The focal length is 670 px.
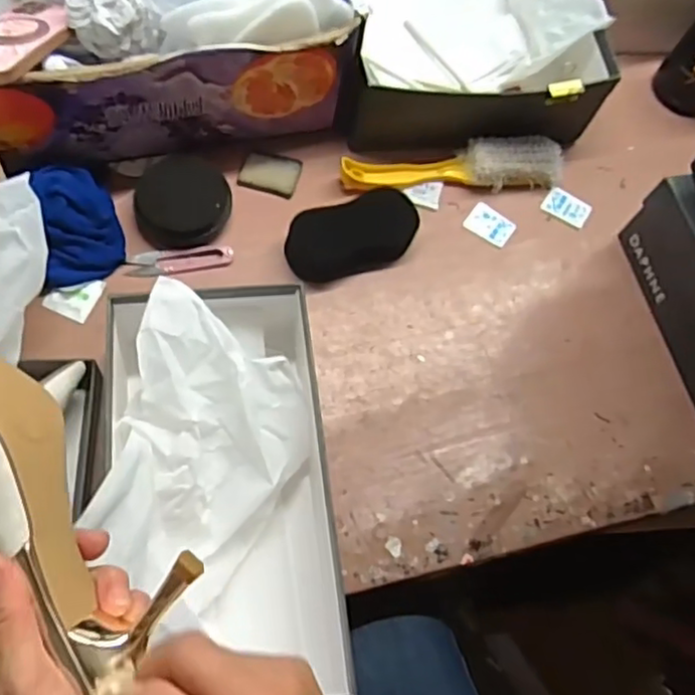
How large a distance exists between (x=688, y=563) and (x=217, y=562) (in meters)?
1.034

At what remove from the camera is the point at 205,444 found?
0.517 meters

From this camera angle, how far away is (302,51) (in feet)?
1.929

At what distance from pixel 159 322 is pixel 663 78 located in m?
0.638

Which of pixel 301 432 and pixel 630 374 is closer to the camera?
pixel 301 432

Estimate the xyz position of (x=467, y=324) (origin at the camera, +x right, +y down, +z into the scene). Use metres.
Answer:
(0.111, -0.023, 0.652)

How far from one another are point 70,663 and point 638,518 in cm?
48.1

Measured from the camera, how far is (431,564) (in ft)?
1.842

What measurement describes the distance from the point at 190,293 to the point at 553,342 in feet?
1.152

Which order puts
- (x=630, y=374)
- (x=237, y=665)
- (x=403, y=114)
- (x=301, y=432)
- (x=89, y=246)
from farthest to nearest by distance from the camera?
(x=403, y=114) > (x=630, y=374) > (x=89, y=246) > (x=301, y=432) > (x=237, y=665)

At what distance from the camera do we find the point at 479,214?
69.8cm

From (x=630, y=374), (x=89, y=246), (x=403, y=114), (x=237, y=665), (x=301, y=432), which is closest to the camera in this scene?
(x=237, y=665)

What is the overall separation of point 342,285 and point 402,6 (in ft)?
1.223

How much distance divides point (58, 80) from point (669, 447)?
24.02 inches

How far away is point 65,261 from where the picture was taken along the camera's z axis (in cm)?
58.7

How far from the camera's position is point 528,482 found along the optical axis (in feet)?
1.944

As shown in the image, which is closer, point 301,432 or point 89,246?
point 301,432

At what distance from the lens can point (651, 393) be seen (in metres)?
0.648

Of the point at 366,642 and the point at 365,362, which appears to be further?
the point at 365,362

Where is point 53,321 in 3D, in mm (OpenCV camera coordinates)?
(-268, -24, 583)

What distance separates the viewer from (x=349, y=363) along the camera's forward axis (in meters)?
0.616

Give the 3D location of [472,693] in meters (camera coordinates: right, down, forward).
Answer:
(0.098, 0.279, 0.576)

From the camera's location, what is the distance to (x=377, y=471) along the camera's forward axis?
1.914 feet
